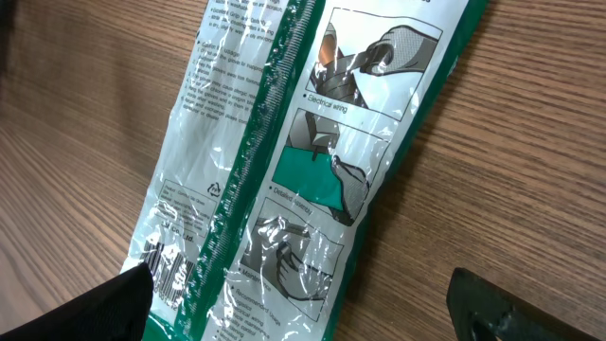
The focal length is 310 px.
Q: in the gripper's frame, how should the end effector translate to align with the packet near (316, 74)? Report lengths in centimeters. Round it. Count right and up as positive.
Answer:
[+1, +5]
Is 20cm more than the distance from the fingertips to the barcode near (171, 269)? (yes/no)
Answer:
Yes.
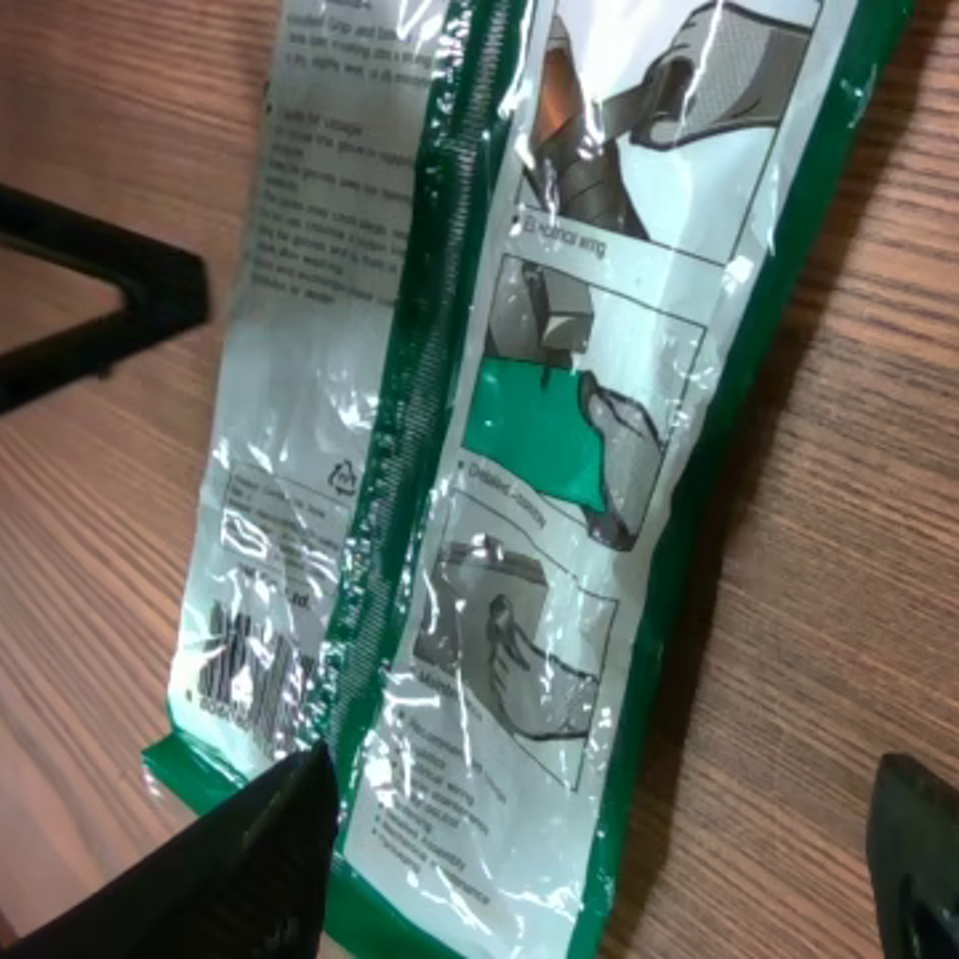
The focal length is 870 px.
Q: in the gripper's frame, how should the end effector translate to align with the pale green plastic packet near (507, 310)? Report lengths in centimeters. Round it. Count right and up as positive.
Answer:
[-2, +3]
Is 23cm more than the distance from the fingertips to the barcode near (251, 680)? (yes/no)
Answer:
Yes.
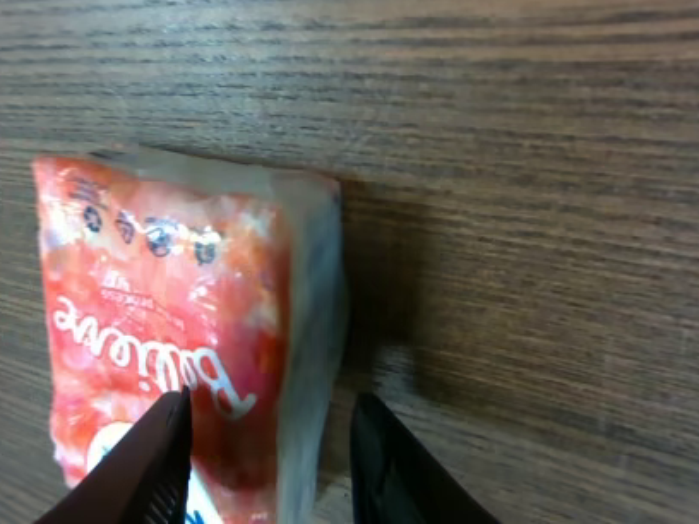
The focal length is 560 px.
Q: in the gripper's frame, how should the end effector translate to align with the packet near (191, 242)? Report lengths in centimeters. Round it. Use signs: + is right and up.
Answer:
[-1, +3]
